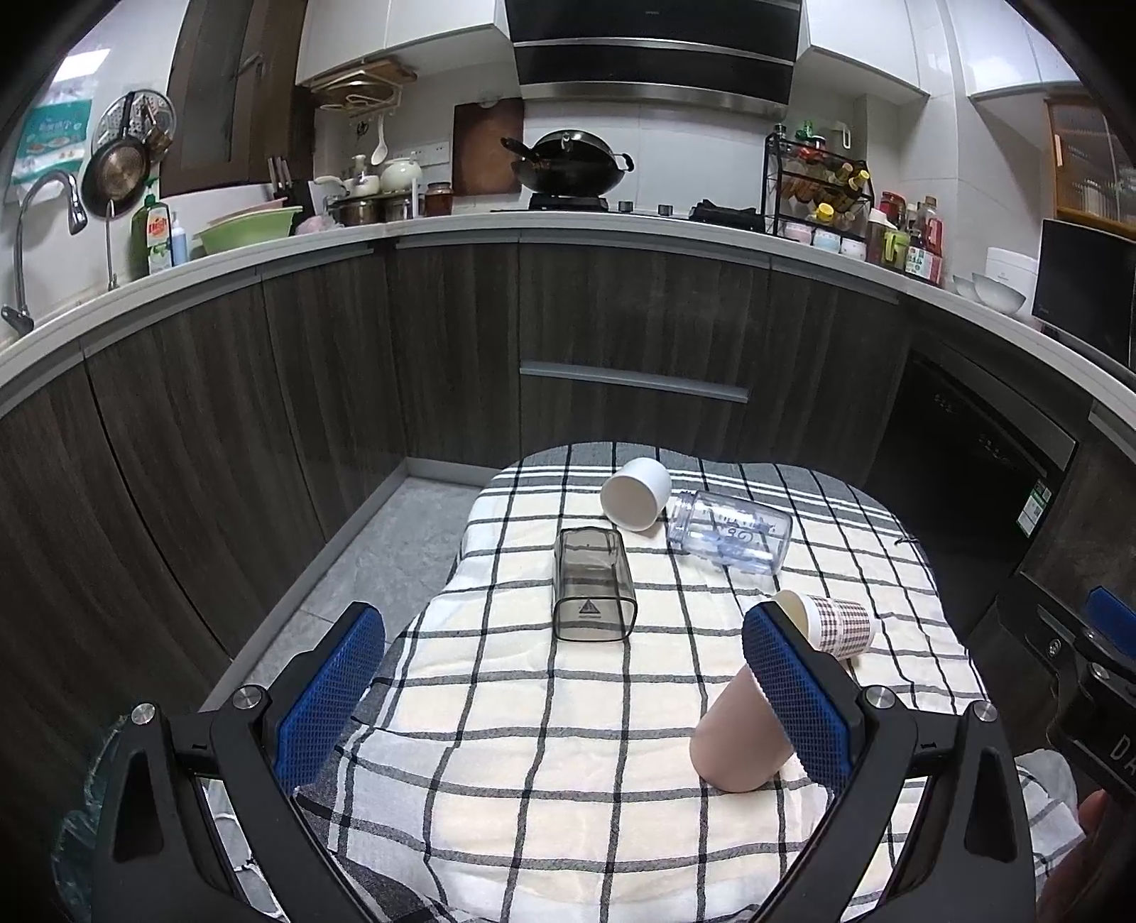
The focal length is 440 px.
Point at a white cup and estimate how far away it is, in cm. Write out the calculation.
Position in the image: (632, 498)
Opposite edges: (610, 477), (662, 509)
Apparent span = sqrt((662 - 610)^2 + (509 - 477)^2) = 61 px
Physical span ≈ 6.4 cm
Depth = focal length * physical span / apparent span = 440 * 6.4 / 61 = 46.2 cm
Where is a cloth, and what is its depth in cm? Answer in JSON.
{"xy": [510, 770], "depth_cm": 24.9}
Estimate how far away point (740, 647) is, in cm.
34.2
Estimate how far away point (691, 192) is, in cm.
119.7
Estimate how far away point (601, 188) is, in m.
1.038
